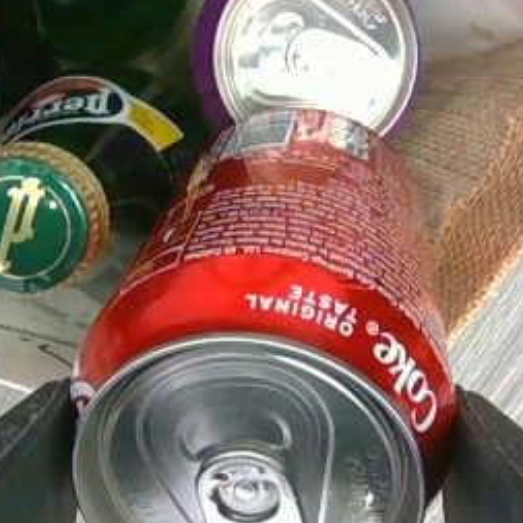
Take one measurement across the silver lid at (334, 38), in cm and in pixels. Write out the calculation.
Physical size ≈ 5.2 cm
Endpoints: (220, 29), (416, 46)
Size in pixels = √((416 − 220)² + (46 − 29)²) = 197 px
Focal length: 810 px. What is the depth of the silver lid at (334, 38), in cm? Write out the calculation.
Distance from the camera = focal length × physical size ÷ size in pixels = 810 × 5.2 ÷ 197 = 21.4 cm
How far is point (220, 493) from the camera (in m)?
0.12
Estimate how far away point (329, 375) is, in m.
0.11
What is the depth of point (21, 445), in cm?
11.0
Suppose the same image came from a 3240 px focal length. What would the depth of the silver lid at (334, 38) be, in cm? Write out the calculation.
Distance from the camera = focal length × physical size ÷ size in pixels = 3240 × 5.2 ÷ 197 = 85.5 cm
